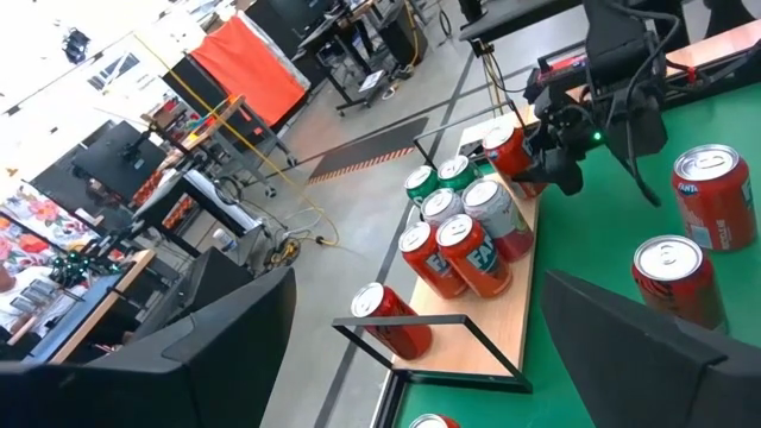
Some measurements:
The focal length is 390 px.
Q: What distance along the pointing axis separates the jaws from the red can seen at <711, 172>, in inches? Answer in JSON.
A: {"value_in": 11.6}
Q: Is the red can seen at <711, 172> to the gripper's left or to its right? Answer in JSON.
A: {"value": "right"}
